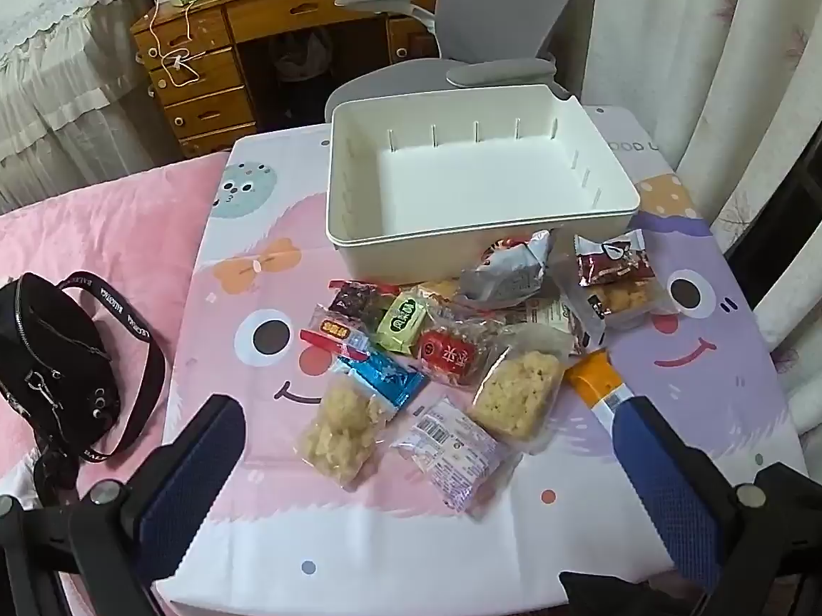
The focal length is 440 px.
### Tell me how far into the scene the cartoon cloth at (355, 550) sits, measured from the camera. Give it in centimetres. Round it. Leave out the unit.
32

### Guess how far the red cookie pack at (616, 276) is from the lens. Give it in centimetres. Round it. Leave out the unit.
40

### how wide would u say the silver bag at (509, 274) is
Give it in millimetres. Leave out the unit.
81

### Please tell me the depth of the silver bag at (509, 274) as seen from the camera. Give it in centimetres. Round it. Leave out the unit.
37

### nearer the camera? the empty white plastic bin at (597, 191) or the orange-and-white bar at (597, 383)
orange-and-white bar

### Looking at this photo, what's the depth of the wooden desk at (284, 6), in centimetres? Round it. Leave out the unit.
111

